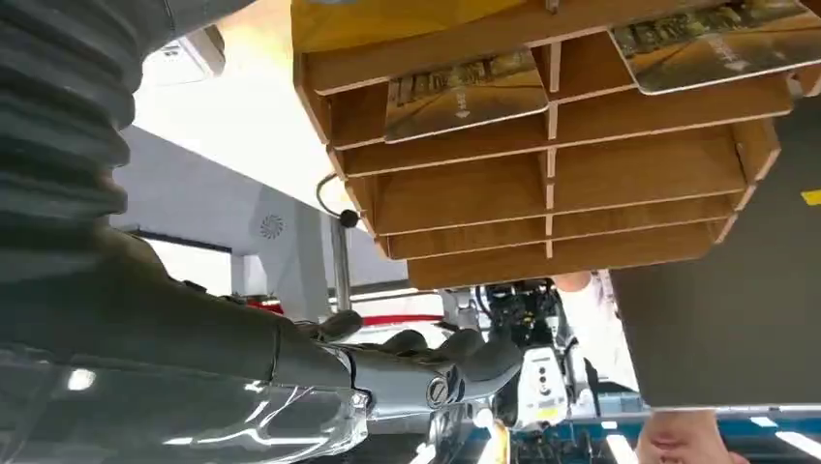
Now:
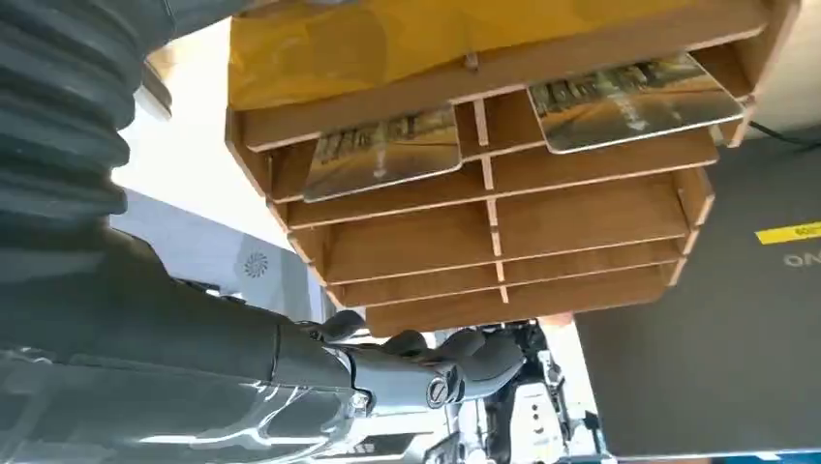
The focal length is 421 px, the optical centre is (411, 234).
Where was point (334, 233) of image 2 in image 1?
[382, 185]
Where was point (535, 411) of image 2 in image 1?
[543, 374]
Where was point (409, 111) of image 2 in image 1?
[485, 54]
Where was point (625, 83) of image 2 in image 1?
[718, 23]
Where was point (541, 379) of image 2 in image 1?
[549, 343]
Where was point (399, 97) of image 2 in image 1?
[473, 39]
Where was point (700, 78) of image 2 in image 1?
[801, 16]
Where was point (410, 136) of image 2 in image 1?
[488, 79]
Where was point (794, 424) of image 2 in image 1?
out of view
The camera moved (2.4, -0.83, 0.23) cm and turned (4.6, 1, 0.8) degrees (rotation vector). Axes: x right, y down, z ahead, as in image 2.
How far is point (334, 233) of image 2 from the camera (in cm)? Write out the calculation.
Same point in image 1: (382, 185)
Lens distortion: small
Corrected for the turn = (382, 185) rotated by (-4.6, -1, -0.8) degrees = (374, 219)
Parallax in x = 374 - 334 = 40 px
Pixels from centre = 374 - 411 = -37 px
Depth = (focal length * move right - pixels from centre * move ahead) / parallax = (421 * 2.4 - (-37) * 0.23) / 40 = (1010.4 - (-8.51)) / 40 = 1018.91 / 40 = 25.5 cm
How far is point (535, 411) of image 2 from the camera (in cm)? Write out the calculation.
Same point in image 1: (543, 374)
Lens distortion: small
Corrected for the turn = (543, 374) rotated by (-4.6, -1, -0.8) degrees = (541, 410)
Parallax in x = 541 - 535 = 6 px, too small to triangulate
Depth by eye ≈ 193.7 cm
